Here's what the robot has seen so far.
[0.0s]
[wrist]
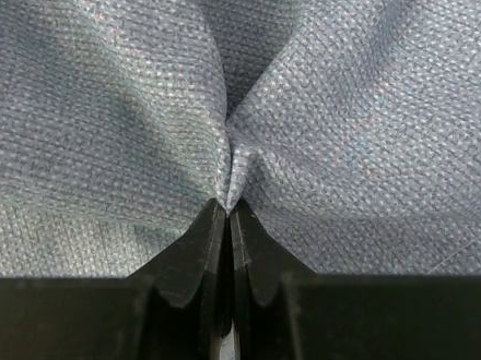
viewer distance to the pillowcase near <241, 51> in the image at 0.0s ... 15.8 cm
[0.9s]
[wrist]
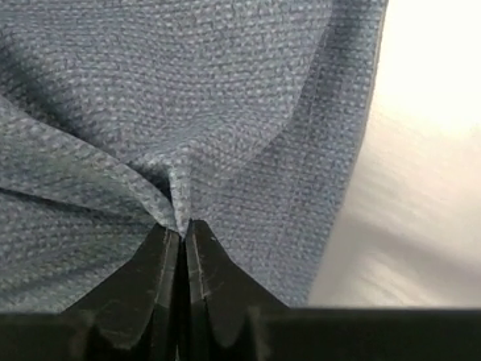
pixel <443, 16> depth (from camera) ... 16.2 cm
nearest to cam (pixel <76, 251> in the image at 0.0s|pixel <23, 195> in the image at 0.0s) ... Pixel <23, 195> in the image at 0.0s
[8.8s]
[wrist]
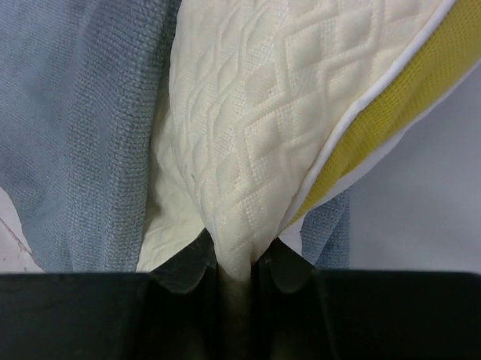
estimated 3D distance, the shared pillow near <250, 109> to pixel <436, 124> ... 14.2 cm
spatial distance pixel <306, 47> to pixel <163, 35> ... 10.0 cm
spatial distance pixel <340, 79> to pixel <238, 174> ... 4.3 cm
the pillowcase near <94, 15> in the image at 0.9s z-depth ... 15.5 cm
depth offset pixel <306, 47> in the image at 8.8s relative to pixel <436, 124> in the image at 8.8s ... -9.0 cm
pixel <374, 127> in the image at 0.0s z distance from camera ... 14.3 cm
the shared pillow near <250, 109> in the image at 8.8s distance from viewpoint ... 9.9 cm
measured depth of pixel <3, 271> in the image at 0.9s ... 14.8 cm
